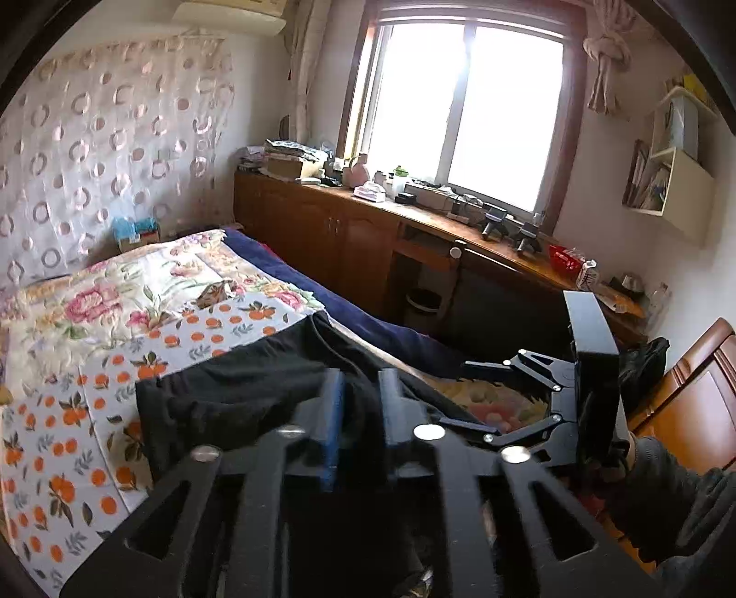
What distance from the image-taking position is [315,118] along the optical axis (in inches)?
67.23

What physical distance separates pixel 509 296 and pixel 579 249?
0.825 m

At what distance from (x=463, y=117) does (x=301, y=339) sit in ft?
5.283

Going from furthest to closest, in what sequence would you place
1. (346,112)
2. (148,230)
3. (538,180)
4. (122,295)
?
(346,112) > (148,230) > (538,180) > (122,295)

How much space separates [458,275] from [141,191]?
1.943 m

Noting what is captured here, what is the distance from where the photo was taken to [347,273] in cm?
159.3

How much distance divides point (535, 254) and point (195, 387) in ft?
4.650

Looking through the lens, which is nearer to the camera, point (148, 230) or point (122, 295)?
point (122, 295)

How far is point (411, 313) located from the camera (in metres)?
1.585

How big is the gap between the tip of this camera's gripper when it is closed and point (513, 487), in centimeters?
8.7

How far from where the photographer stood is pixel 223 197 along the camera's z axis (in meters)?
1.869

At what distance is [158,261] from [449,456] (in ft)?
4.334

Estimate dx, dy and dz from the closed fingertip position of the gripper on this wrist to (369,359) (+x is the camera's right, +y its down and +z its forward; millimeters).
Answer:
(10, 28, 234)

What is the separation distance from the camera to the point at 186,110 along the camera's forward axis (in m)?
1.264

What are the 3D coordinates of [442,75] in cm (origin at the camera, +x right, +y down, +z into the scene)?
(49.2, -142.3, 122.6)

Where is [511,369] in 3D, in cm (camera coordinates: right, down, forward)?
(12.0, 4.7, 20.2)

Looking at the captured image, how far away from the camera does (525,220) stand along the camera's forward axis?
4.282 feet

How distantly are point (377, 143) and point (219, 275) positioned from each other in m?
1.333

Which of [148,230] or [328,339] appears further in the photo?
[148,230]

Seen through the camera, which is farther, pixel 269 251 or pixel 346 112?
pixel 346 112

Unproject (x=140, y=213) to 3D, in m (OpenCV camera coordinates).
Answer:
(-1.483, -0.653, 1.403)

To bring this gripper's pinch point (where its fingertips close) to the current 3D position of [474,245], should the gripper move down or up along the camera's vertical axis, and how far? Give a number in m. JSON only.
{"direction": "up", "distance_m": 0.304}

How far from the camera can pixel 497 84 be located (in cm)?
108.4

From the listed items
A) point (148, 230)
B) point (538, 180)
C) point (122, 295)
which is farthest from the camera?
point (148, 230)

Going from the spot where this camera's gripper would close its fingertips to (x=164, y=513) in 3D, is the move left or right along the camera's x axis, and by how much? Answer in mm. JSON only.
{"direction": "left", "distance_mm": 48}

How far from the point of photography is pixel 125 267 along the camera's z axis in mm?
914

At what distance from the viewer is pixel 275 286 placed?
3.293ft
